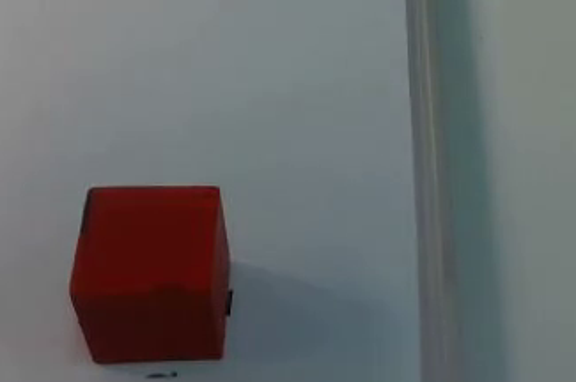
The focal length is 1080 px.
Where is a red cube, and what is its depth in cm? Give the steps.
Location: (149, 273)
Edges: (150, 186), (150, 361)
Apparent size = 361 - 186 = 175 px
Actual size ≈ 6.7 cm
Distance from the camera = focal length · actual size / apparent size = 1080 · 6.7 / 175 = 41.3 cm
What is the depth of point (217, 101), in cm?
51.4
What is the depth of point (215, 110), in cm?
51.0
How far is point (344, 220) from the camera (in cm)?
46.9
